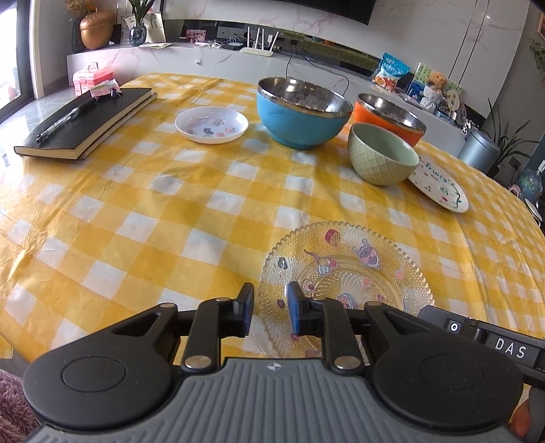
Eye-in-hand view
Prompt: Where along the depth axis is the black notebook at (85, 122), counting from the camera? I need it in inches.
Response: 9.7 in

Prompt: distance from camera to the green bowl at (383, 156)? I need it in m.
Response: 0.252 m

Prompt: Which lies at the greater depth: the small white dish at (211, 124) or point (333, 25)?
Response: point (333, 25)

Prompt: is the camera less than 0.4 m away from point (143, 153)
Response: yes

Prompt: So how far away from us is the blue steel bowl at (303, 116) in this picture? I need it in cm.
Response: 26.2 cm

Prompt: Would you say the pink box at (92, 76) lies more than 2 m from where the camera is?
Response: no

